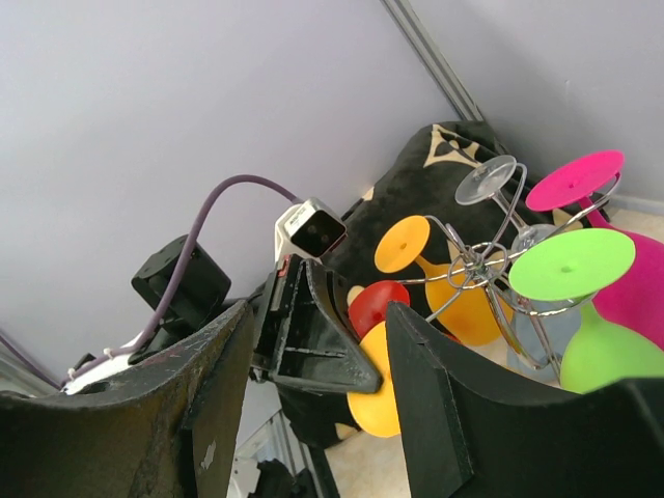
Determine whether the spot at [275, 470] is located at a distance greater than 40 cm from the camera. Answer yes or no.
Yes
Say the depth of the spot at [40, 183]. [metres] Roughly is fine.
It's 0.72 m away.
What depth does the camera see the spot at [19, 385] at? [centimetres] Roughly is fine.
I'd say 78 cm.
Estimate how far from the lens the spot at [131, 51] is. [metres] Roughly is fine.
Its depth is about 0.70 m.
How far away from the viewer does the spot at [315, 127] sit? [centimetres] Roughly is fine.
81 cm from the camera.
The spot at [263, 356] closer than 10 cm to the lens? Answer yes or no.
No
